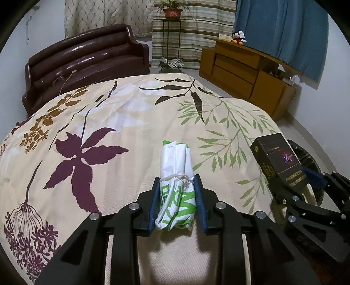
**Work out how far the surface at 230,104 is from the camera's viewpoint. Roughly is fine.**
Around 9 inches.

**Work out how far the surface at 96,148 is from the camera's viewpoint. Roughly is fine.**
Around 6 inches.

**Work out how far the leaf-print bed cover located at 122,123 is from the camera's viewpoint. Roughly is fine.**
Around 7 inches.

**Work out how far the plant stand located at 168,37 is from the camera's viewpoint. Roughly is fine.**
Around 64 inches.

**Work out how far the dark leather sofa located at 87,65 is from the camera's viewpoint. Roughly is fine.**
Around 54 inches.

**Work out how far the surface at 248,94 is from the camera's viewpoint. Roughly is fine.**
Around 50 inches.

